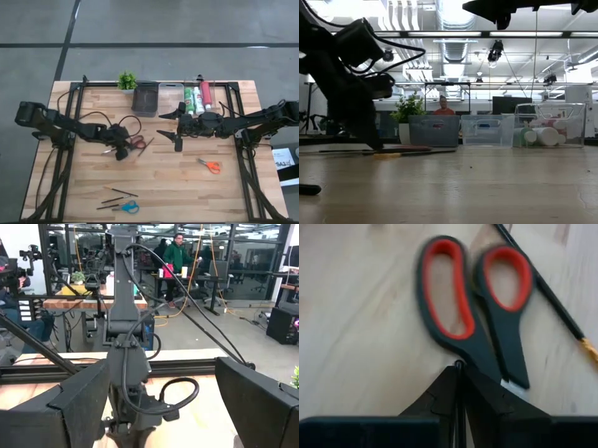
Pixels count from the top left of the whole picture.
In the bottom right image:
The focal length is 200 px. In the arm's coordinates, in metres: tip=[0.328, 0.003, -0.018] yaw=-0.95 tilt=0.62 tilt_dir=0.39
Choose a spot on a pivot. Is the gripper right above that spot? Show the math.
Pivot: pixel (460, 366)
Where the gripper would land: (460, 373)
Error right in the picture ≈ -0.001 m
Error up in the picture ≈ 0.003 m
Picture right, in the arm's axes = (cos(yaw), sin(yaw)) = (cos(-0.95), sin(-0.95)) = (0.582, -0.813)
Picture up, in the arm's axes = (-sin(yaw), cos(yaw)) = (0.813, 0.582)
Move = error right · picture right + error up · picture up = -0.001 · (0.582, -0.813) + 0.003 · (0.813, 0.582) = (0.002, 0.003) m
Goal = tip + move = (0.328, 0.003) + (0.002, 0.003) = (0.330, 0.006) m
Distance to move = √(0.002² + 0.003²) = 0.004 m
Lined up (within 0.02 m)? 0.004 < 0.02, so yes
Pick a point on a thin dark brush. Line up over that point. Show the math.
Thin dark brush: pixel (552, 298)
Where the gripper would land: (460, 373)
Error right in the picture ≈ 0.060 m
Error up in the picture ≈ 0.048 m
Picture right, in the arm's axes = (cos(yaw), sin(yaw)) = (cos(-0.95), sin(-0.95)) = (0.582, -0.813)
Picture up, in the arm's axes = (-sin(yaw), cos(yaw)) = (0.813, 0.582)
Move = error right · picture right + error up · picture up = 0.060 · (0.582, -0.813) + 0.048 · (0.813, 0.582) = (0.074, -0.021) m
Goal = tip + move = (0.328, 0.003) + (0.074, -0.021) = (0.402, -0.018) m
Distance to move = √(0.074² + (-0.021)²) = 0.077 m
Lined up to begin with (within 0.02 m)? 0.077 ≥ 0.02, so no
